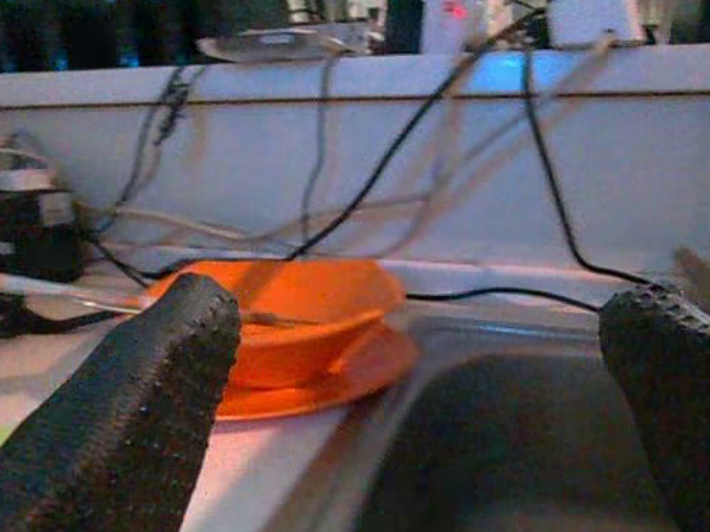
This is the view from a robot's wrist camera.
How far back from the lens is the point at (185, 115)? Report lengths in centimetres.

59.6

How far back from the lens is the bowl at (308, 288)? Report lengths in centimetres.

46.5

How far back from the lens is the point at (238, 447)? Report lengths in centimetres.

32.0

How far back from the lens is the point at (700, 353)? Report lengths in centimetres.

7.4

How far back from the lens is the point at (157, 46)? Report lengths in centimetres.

66.1

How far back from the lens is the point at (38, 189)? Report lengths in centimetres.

61.2

